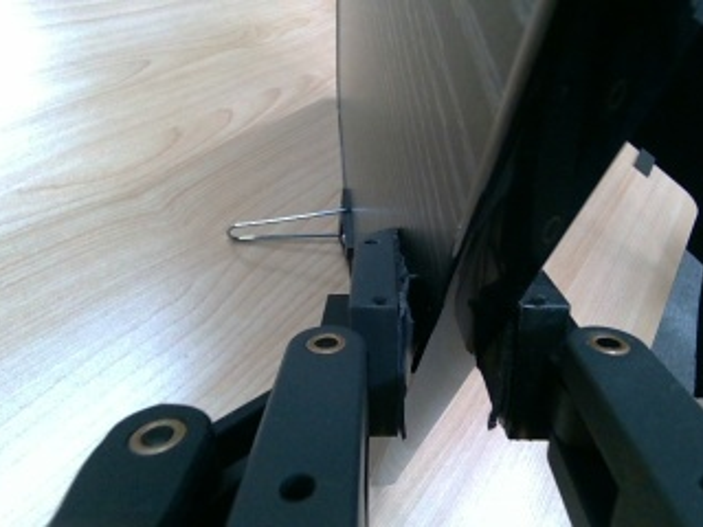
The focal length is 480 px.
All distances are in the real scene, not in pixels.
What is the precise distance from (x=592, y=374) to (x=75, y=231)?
0.27m

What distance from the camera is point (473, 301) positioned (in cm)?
7.8

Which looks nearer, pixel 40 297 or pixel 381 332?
pixel 381 332

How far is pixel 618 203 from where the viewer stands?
45.0 cm

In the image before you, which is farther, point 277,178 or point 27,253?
point 277,178

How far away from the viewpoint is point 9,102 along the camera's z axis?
29.1cm

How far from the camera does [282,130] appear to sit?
35.2 cm

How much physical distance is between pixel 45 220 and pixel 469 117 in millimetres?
261

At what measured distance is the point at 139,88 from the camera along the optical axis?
328 millimetres

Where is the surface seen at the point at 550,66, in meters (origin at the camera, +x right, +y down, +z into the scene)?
(0.021, -0.021, 0.049)

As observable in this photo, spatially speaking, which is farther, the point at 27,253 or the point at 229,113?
the point at 229,113

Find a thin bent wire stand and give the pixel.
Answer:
[284, 225]

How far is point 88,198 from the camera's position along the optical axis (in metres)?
0.28

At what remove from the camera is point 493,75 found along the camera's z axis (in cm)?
5.8

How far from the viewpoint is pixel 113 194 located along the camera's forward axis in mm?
281

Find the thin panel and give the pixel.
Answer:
(407,141)

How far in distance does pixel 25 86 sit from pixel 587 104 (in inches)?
13.59

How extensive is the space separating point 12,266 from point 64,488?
109mm

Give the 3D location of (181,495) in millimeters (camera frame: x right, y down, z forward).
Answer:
(-18, 25, 53)
